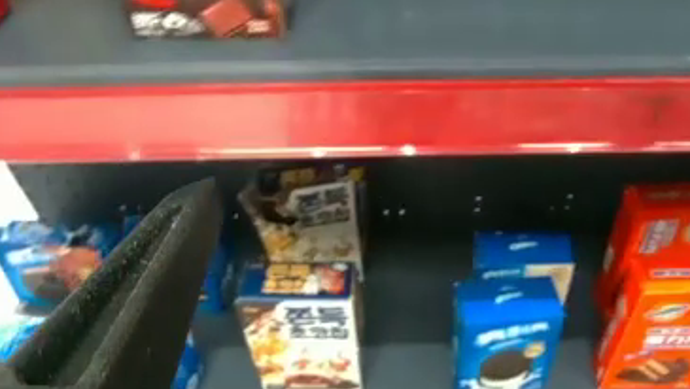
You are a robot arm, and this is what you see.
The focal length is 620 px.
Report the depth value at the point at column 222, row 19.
Approximately 14.5 inches.
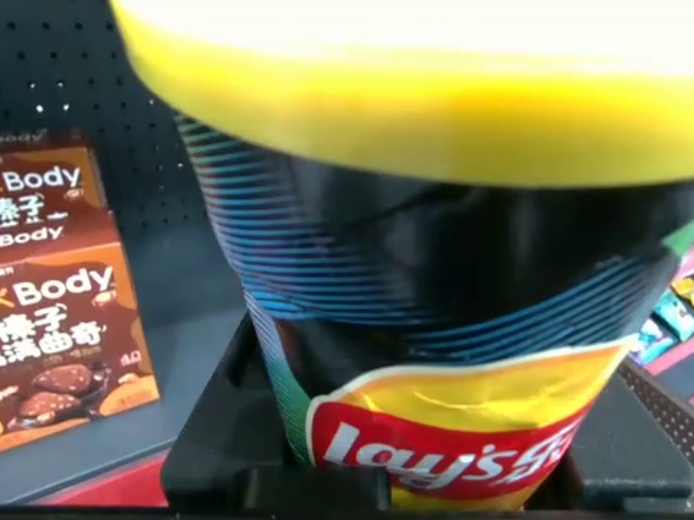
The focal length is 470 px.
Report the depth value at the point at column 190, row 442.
Approximately 3.1 inches.
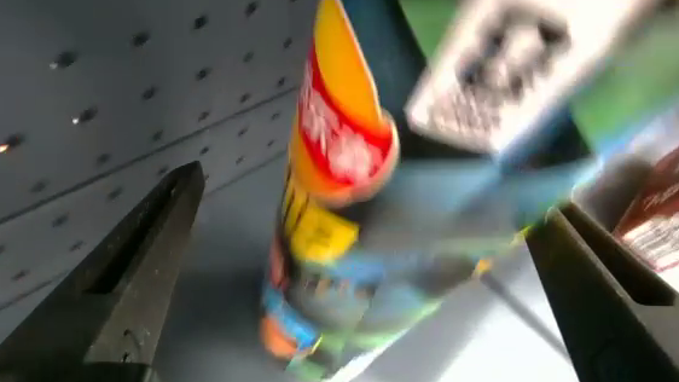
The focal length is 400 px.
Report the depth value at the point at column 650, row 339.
Approximately 2.9 inches.
